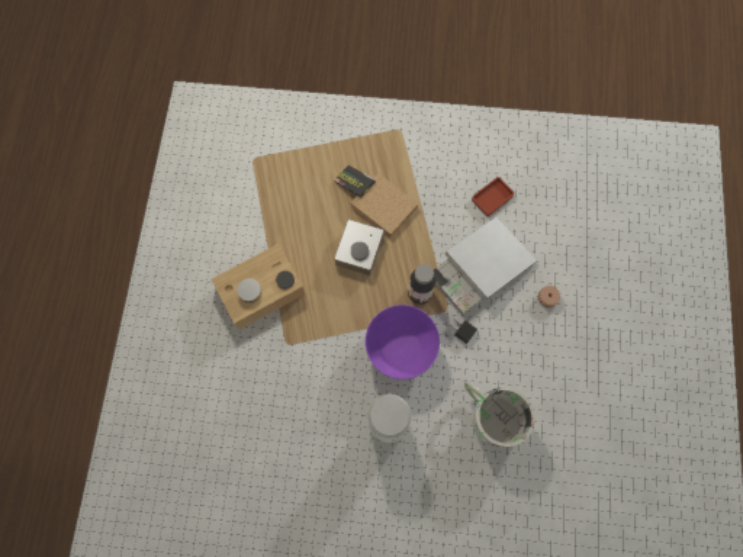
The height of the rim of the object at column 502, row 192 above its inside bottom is 0.9 cm.
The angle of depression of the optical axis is 72°.
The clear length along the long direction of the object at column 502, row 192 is 6.3 cm.
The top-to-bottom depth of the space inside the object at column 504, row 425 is 7.4 cm.
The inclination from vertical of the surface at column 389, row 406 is 90°.
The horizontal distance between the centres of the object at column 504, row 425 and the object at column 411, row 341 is 20.3 cm.
